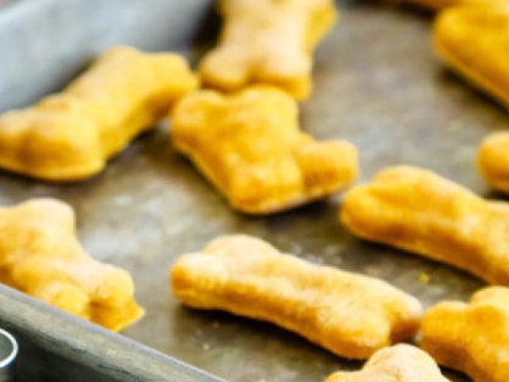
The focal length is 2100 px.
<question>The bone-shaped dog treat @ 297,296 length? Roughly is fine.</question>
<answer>~6 cm</answer>
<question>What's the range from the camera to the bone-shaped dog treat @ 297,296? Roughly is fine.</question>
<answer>~46 cm</answer>
